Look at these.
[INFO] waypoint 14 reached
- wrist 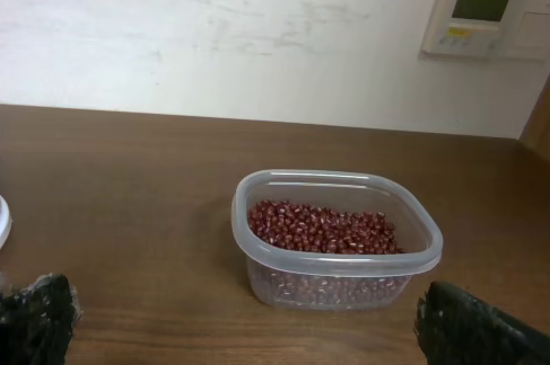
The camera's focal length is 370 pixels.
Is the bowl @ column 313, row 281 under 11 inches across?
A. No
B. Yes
B.

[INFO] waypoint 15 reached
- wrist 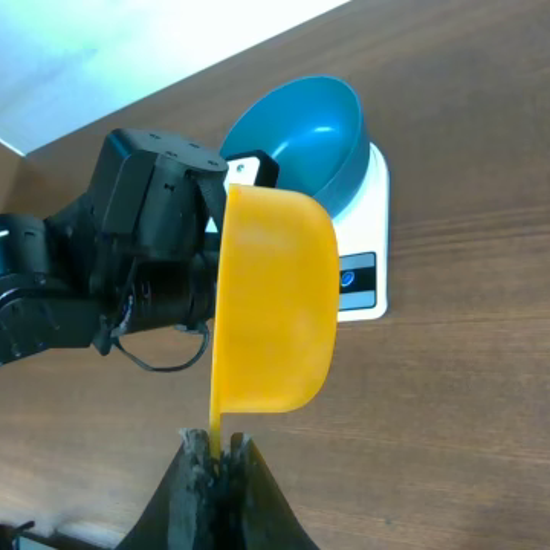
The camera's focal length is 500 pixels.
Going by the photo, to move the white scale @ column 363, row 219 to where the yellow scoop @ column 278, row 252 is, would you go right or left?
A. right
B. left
B.

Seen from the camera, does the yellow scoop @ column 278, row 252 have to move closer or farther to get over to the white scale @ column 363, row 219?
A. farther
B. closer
A.

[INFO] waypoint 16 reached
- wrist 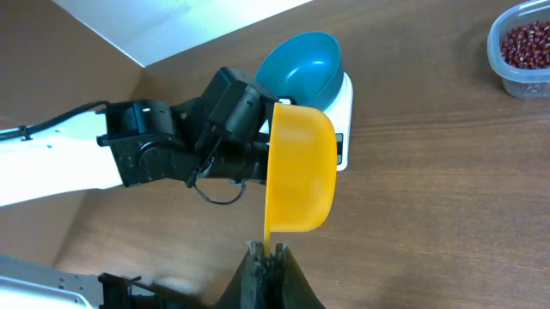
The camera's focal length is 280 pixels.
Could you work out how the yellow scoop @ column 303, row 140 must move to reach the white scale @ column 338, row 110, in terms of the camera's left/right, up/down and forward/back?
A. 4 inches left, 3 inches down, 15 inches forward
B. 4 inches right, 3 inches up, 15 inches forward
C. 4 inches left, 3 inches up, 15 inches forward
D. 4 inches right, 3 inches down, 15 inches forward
B.

